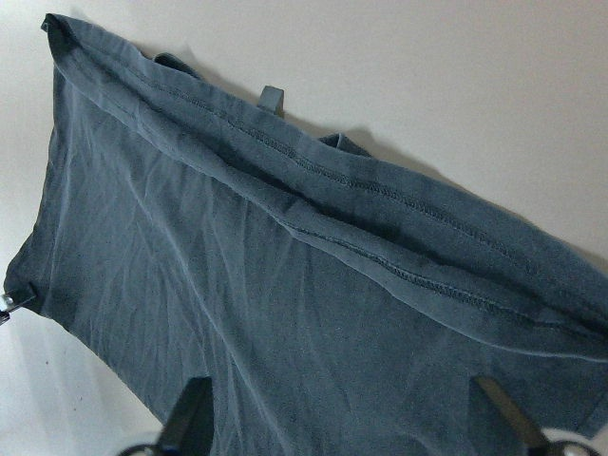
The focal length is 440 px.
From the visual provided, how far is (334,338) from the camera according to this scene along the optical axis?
0.879ft

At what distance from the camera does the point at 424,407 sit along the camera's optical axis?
0.769ft

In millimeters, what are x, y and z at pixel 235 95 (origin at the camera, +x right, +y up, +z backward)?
(-47, 88, -294)

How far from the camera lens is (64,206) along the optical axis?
0.487m

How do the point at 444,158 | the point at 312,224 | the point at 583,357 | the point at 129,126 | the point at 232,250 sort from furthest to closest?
1. the point at 129,126
2. the point at 232,250
3. the point at 312,224
4. the point at 444,158
5. the point at 583,357

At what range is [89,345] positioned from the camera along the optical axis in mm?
478

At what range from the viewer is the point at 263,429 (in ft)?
1.026

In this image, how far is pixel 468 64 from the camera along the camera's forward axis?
21.2 cm

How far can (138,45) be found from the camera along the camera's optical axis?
0.375 meters

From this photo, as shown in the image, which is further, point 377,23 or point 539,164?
point 377,23

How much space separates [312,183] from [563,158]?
131mm

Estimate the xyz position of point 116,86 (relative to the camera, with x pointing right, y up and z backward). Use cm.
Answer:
(-16.2, 12.0, -37.8)

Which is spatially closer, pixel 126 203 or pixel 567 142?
pixel 567 142

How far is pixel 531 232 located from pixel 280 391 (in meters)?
0.190

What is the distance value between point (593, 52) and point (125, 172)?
35.7 cm

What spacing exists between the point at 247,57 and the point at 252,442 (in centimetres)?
27.4

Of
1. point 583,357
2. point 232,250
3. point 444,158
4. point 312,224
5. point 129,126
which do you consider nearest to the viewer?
point 583,357

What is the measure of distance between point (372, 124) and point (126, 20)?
267 millimetres

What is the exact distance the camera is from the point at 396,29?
23.4 cm

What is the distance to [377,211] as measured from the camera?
0.240 meters

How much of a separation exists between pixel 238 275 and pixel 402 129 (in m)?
0.155

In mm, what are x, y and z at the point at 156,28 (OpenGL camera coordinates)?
(-121, 161, -356)

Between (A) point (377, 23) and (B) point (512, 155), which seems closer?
(B) point (512, 155)
